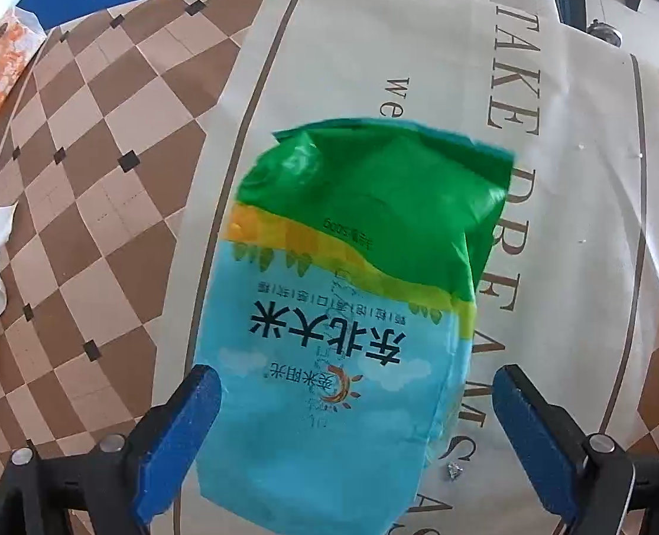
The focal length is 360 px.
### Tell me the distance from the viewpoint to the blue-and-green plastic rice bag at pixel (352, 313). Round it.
Approximately 12 cm.

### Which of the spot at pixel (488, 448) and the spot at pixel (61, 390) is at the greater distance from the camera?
The spot at pixel (61, 390).

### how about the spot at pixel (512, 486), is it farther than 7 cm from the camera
Yes.

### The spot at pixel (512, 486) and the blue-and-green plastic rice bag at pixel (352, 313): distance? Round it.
Approximately 14 cm.

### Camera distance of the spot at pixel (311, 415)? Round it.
Approximately 13 cm.

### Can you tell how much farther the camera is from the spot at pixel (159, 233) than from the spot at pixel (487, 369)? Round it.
Approximately 4 cm.

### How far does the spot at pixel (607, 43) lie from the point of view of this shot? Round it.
Approximately 15 cm.

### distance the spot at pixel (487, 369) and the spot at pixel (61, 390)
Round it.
Approximately 29 cm.

